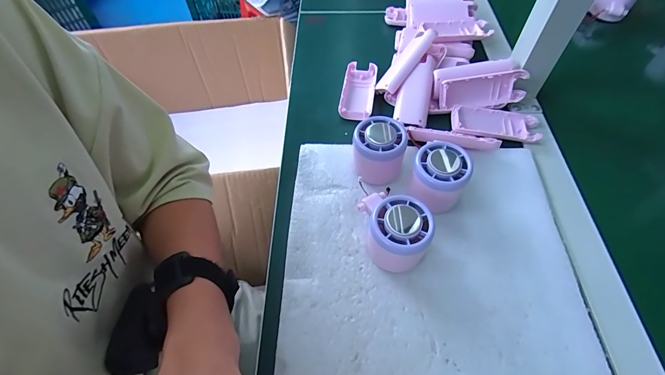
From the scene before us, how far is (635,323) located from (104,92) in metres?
0.478

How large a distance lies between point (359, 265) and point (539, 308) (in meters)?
0.164

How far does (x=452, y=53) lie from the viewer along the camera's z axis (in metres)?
0.488

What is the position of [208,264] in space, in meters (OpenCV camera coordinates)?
(-0.097, 0.061, 0.270)

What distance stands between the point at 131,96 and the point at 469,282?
34.6 centimetres

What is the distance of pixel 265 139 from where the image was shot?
3.188 feet

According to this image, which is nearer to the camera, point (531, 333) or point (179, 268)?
point (179, 268)

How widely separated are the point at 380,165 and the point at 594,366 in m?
0.256

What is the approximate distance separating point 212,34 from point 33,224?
2.319ft

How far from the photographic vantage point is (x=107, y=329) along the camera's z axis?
0.835 ft

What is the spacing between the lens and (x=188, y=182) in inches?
12.99

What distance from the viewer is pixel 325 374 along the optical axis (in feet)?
0.925

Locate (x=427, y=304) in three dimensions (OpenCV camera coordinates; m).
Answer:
(0.085, 0.106, 0.311)

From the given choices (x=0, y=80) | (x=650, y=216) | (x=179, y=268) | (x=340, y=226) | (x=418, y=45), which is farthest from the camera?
(x=650, y=216)

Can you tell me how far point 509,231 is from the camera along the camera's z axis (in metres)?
0.352

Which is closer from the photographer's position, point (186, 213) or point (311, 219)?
point (186, 213)

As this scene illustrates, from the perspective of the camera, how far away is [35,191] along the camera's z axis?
19.1 cm

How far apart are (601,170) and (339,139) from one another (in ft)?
2.254

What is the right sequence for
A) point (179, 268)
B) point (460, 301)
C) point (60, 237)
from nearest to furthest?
point (60, 237), point (179, 268), point (460, 301)

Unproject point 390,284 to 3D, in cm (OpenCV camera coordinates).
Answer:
(5.4, 9.1, 32.3)

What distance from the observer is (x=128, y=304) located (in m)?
0.280

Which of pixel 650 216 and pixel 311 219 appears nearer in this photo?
pixel 311 219

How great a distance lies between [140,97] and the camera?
0.303 m
